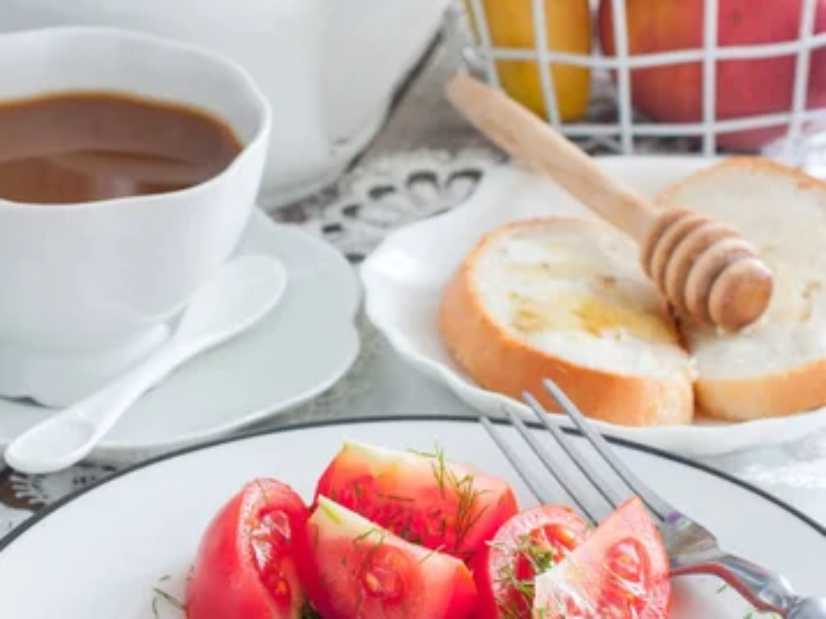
**how far is the tomato wedge at pixel (421, 497) from the white teaspoon at pixel (185, 342) in real life
Answer in cm. Roughly is fine.**
13 centimetres

**Order the wooden honey dipper and the tomato wedge at pixel (421, 497) by distance to the camera: which is closest?**
the tomato wedge

